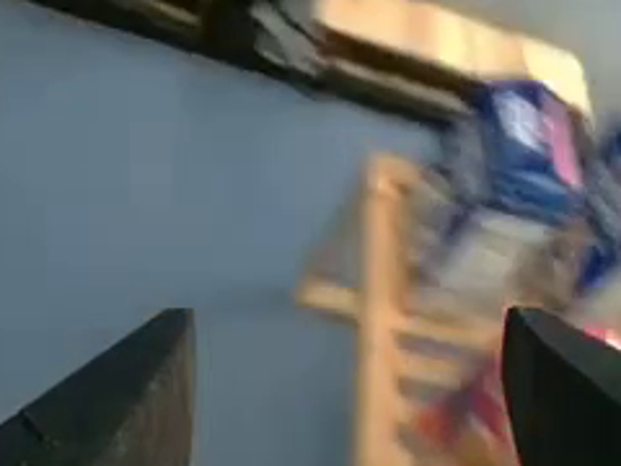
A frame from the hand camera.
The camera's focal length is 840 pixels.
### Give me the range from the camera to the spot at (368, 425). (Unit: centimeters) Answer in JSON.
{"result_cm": 42.9}

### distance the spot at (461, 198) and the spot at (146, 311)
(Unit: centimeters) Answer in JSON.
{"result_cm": 28.7}

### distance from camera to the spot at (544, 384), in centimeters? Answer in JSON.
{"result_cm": 9.4}

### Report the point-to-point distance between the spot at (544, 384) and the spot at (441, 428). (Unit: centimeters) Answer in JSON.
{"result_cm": 32.2}

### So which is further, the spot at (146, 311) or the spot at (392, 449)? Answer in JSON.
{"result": "spot at (146, 311)"}

